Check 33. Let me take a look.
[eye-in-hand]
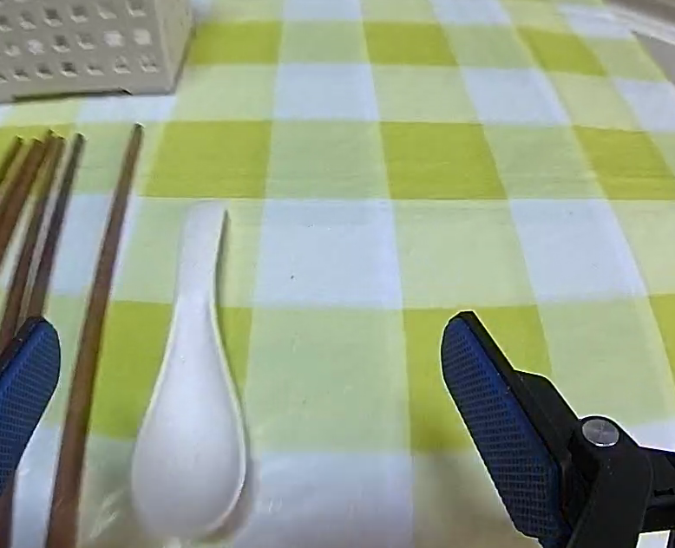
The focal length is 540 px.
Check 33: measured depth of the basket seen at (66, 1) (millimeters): 228
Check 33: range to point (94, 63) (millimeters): 264
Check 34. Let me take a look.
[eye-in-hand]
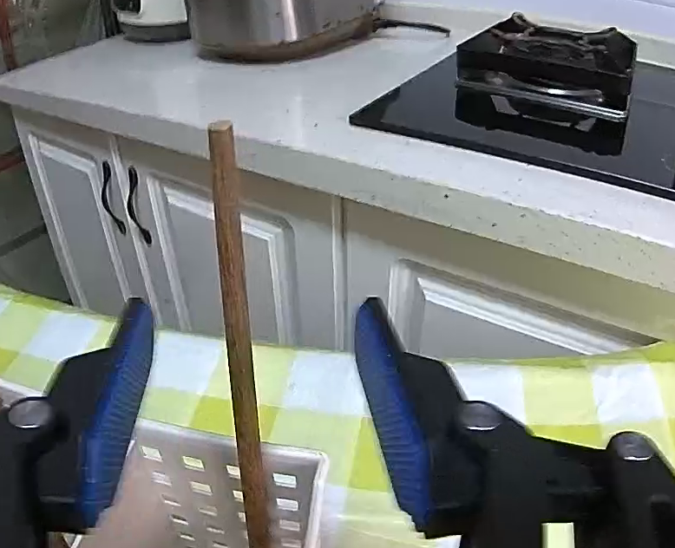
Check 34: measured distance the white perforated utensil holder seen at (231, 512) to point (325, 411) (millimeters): 166
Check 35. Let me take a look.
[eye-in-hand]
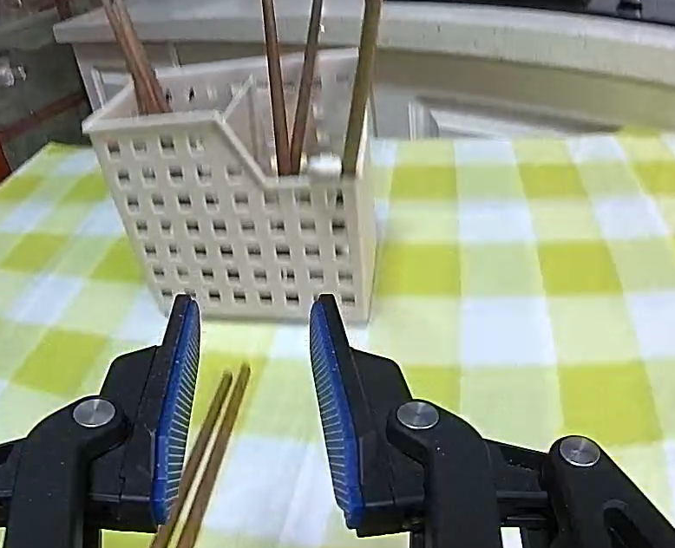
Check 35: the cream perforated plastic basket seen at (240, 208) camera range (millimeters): 282
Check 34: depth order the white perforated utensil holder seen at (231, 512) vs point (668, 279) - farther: point (668, 279)
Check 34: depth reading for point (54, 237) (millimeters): 1037
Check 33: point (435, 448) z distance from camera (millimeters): 173
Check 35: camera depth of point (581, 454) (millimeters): 77
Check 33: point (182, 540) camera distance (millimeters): 150
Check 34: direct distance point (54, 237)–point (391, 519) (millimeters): 1001
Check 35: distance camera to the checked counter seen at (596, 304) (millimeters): 320
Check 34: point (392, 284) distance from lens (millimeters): 550
